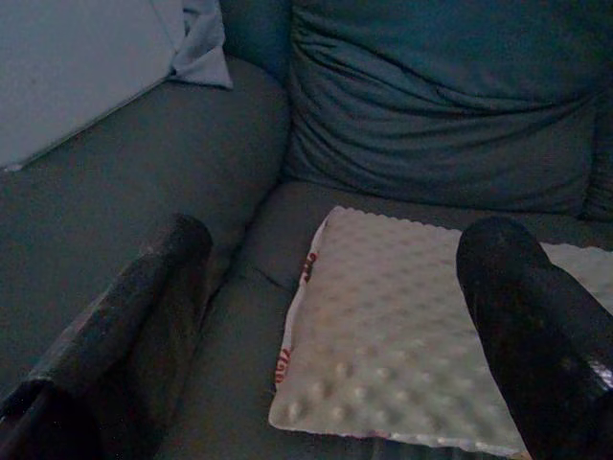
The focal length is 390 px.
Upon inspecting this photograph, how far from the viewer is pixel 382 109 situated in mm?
565

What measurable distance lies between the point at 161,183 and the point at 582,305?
1.070 ft

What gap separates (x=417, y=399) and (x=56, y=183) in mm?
297

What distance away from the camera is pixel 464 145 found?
567 millimetres

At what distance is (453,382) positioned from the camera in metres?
0.258

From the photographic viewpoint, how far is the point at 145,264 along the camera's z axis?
0.075 meters

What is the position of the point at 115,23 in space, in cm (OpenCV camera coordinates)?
(-18.5, -19.5, 36.3)

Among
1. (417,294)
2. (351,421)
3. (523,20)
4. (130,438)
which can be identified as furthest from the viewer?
(523,20)

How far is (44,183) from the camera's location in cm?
28.0

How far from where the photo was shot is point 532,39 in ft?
1.733

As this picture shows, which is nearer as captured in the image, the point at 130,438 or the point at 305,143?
the point at 130,438

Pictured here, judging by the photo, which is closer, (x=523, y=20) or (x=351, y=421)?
(x=351, y=421)

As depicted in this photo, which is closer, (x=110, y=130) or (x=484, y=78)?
(x=110, y=130)

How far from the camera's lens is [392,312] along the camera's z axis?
30.7 cm

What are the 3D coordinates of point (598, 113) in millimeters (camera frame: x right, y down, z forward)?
(442, -178, 592)

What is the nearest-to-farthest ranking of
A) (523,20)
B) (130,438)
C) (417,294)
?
(130,438) < (417,294) < (523,20)

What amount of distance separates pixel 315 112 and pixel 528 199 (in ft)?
1.156

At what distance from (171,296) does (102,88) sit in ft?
1.194

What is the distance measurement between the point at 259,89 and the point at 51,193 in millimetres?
362

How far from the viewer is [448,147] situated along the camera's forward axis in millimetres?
567

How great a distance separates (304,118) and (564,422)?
58.9 centimetres

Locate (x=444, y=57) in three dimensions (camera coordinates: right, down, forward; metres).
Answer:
(0.187, -0.240, 0.538)

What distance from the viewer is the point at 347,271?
35.5 centimetres
